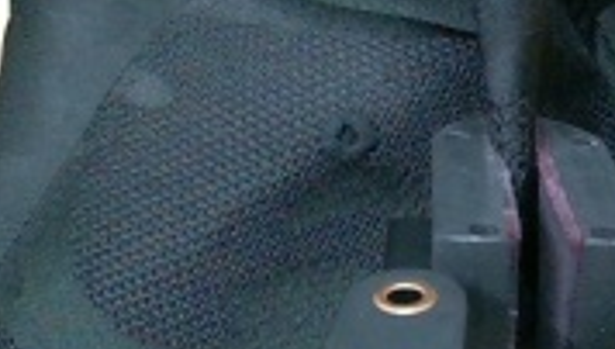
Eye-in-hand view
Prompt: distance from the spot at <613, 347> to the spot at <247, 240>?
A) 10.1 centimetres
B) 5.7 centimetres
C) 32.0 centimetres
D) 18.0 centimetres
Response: B

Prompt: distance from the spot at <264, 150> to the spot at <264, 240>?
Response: 1.3 centimetres

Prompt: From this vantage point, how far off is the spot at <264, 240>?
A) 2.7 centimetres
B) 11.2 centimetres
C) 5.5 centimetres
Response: B

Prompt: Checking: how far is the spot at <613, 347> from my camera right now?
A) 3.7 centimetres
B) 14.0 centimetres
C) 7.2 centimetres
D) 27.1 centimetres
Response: C

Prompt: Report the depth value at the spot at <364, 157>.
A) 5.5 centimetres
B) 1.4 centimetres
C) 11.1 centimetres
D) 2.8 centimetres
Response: C

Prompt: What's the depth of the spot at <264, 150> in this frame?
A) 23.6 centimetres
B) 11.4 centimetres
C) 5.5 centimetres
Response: B

